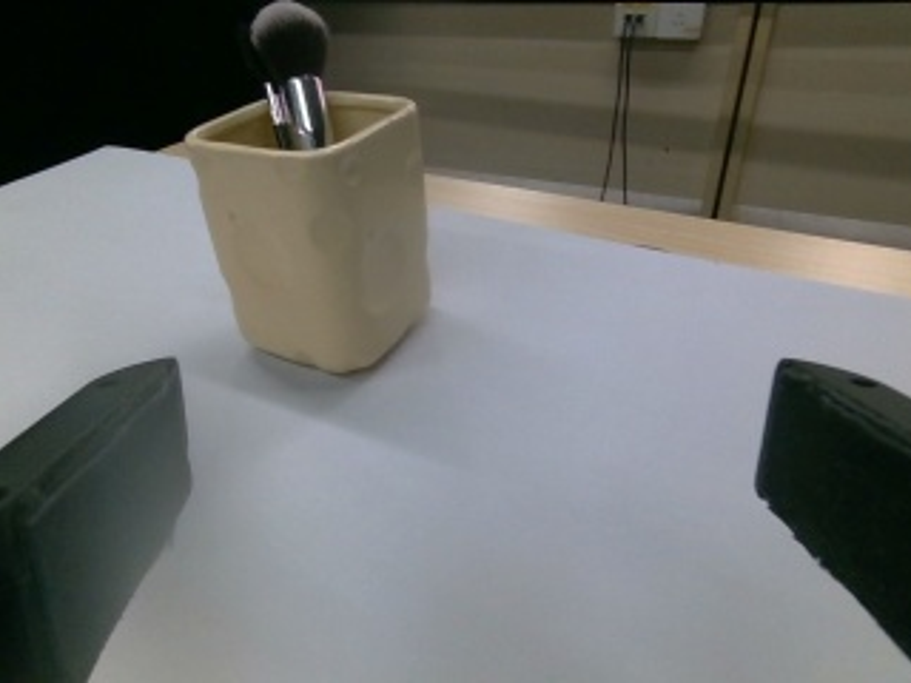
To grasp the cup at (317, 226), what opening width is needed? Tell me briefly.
Roughly 9.4 cm.

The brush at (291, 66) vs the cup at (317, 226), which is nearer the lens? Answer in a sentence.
The cup is the nearer one.

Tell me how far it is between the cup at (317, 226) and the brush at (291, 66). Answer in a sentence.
It comes to 9.3 cm.

